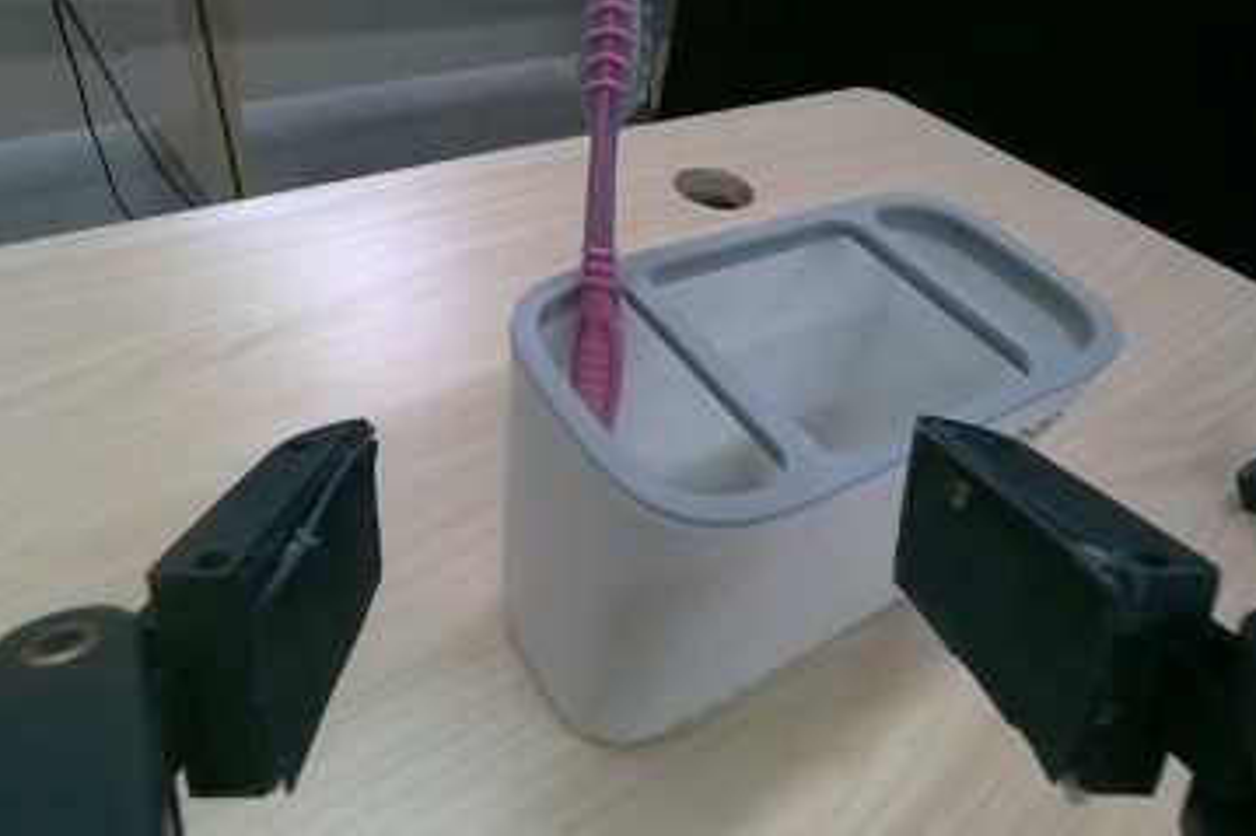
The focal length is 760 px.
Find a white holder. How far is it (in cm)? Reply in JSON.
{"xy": [858, 316], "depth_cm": 24.0}
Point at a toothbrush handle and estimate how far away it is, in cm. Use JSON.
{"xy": [600, 320], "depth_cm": 17.3}
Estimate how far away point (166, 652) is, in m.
0.066
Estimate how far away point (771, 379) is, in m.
0.254
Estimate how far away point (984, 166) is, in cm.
51.9
